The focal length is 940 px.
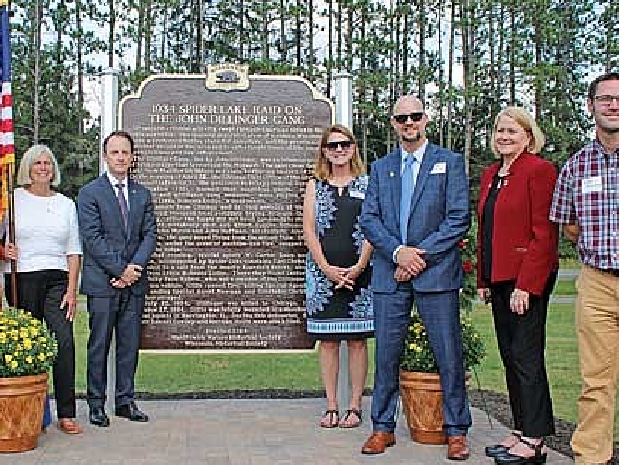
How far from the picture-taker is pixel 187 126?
23.6ft

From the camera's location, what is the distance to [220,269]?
283 inches

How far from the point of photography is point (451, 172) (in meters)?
5.83

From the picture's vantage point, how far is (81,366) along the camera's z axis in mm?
9617

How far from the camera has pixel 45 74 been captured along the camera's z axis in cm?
3166

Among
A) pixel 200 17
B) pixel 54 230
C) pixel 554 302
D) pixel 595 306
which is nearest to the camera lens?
pixel 595 306

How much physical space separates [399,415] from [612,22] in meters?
30.3

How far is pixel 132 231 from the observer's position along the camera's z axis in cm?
656

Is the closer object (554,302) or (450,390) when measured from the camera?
(450,390)

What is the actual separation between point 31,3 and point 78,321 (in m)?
21.3

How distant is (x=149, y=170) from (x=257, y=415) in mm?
2029

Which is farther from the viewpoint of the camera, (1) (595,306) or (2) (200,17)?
(2) (200,17)

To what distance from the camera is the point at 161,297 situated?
715 centimetres

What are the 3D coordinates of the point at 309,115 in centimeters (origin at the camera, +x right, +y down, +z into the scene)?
(0, -91, 731)

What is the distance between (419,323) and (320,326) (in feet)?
2.58

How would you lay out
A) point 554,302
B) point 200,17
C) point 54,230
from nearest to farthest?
1. point 54,230
2. point 554,302
3. point 200,17

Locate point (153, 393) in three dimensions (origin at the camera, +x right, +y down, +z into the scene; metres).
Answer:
(-1.36, 1.41, 8.10)

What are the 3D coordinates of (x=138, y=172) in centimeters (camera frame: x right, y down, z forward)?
(-131, -46, 710)

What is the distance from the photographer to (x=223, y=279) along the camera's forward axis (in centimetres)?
719

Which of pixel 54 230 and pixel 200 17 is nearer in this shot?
pixel 54 230

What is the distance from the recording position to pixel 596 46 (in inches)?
1363

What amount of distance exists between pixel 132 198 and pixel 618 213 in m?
3.31

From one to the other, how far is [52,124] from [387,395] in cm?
2768
